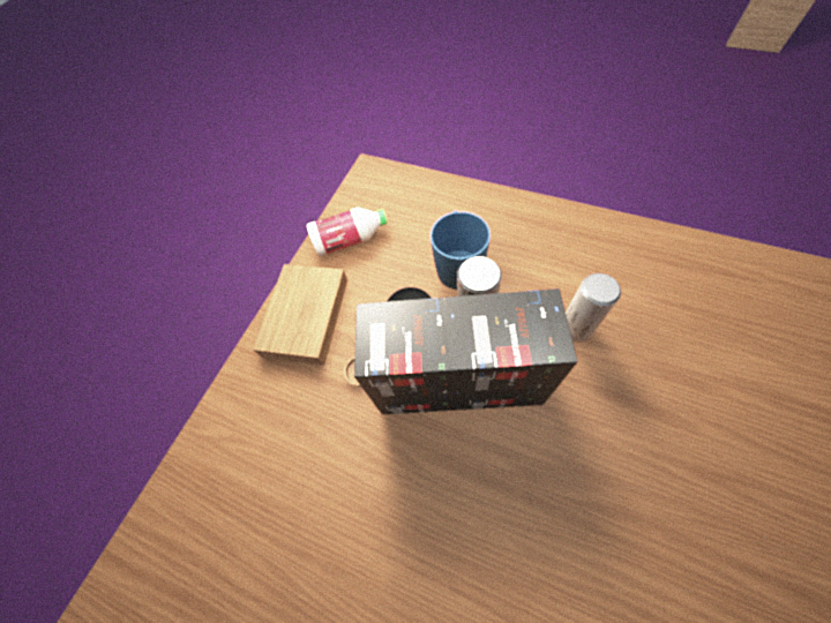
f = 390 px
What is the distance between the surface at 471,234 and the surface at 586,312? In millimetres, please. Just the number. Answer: 245
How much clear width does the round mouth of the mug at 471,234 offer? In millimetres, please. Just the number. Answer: 93
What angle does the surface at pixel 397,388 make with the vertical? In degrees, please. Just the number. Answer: 0
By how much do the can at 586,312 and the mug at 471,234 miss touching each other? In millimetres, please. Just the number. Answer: 153
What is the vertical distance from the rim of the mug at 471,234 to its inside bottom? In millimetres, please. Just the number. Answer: 100
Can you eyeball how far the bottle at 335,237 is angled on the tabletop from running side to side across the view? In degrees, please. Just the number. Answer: 20
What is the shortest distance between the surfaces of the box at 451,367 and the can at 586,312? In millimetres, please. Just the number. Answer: 57
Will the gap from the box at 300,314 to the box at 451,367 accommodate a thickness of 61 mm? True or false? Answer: True
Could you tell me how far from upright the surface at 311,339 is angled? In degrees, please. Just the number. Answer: 90
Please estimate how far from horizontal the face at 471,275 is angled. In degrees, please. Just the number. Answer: 0
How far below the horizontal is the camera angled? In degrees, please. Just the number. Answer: 62
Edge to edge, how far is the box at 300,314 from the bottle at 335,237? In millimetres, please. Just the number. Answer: 34
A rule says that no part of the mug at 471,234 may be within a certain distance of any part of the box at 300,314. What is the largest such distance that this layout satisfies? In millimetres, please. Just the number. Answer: 166
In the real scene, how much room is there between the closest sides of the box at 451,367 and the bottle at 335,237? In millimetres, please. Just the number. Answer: 236
